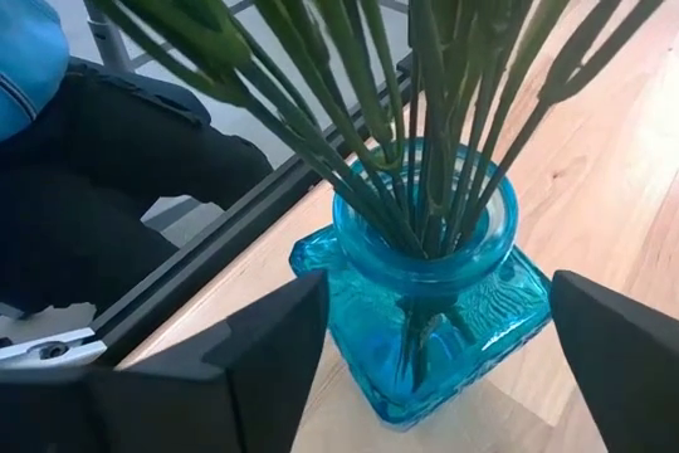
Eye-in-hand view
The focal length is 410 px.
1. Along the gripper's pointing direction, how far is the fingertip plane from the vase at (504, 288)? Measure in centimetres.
2.1 cm
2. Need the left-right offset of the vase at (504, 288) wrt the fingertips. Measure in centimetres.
right: 2.3 cm
